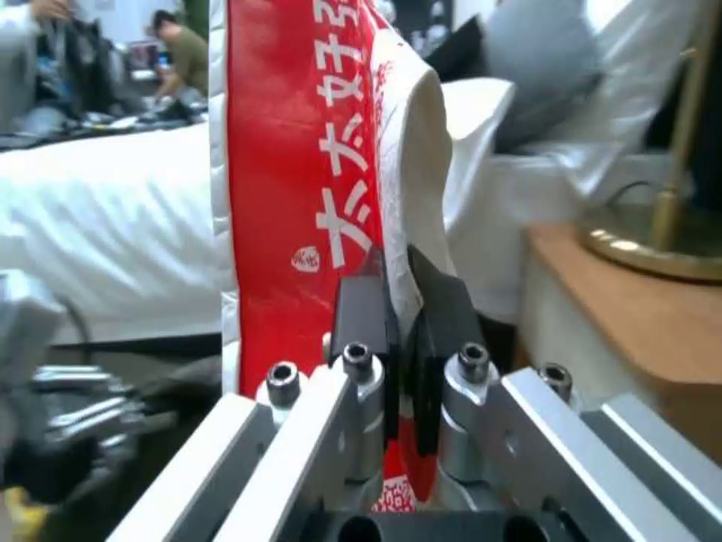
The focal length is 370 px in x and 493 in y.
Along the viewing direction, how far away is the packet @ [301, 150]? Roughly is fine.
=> 17cm.
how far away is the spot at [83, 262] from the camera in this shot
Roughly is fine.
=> 78cm.
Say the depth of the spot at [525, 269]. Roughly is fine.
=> 74cm.
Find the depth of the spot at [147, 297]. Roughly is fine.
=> 79cm.
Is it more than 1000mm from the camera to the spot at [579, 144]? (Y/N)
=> N.
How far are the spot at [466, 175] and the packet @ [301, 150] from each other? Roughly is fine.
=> 47cm.
